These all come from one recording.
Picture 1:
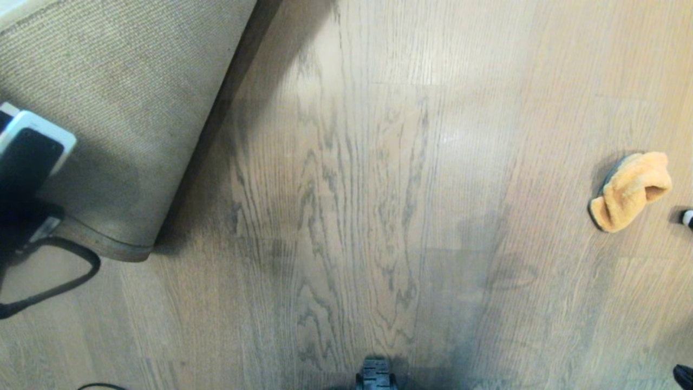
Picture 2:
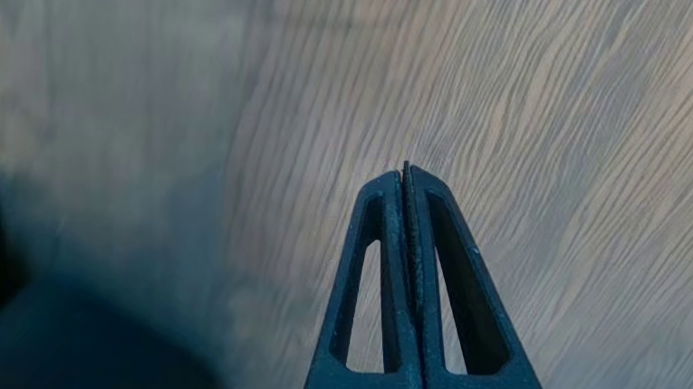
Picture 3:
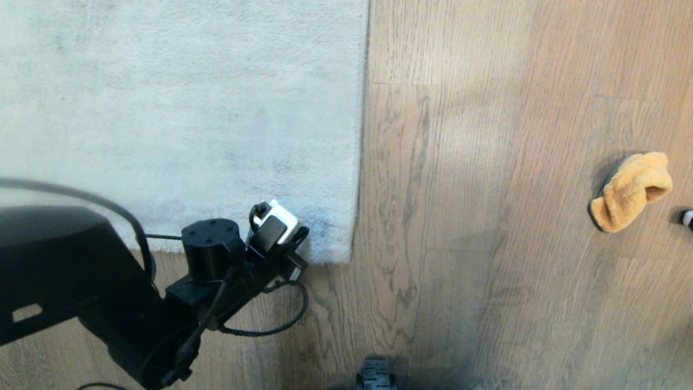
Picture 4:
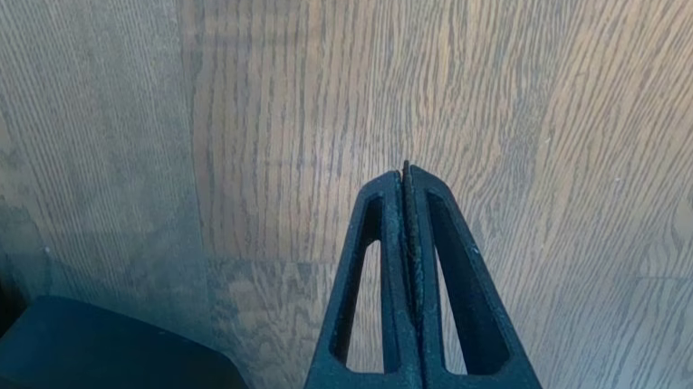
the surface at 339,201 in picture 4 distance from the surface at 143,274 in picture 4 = 18.9 centimeters
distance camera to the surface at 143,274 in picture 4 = 50.6 centimeters
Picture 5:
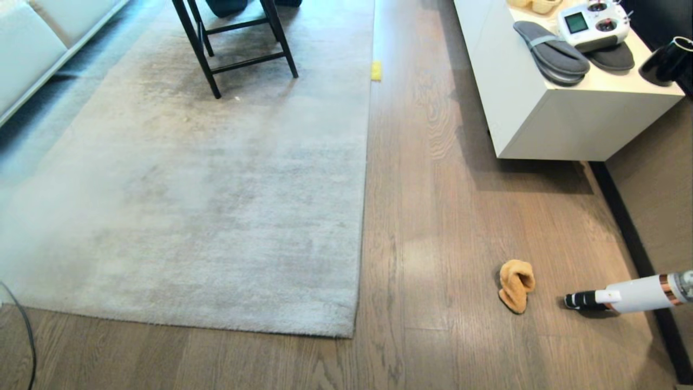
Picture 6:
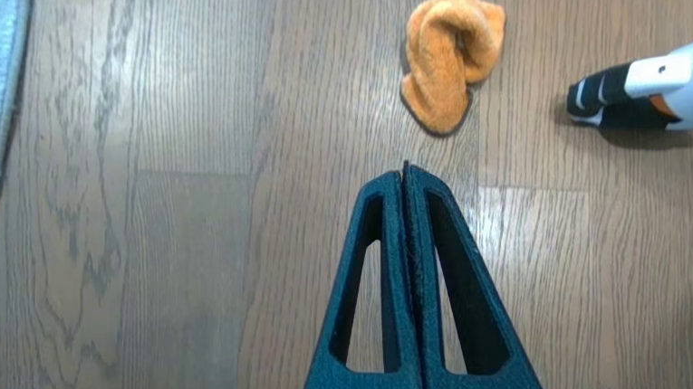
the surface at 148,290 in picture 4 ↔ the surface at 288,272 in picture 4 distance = 12.9 centimeters
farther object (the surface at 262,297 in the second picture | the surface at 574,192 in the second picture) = The surface at 262,297 in the second picture
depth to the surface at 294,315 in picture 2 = 51.6 centimeters
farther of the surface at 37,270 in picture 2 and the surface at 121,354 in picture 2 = The surface at 37,270 in picture 2
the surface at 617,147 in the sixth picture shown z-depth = 65.9 centimeters
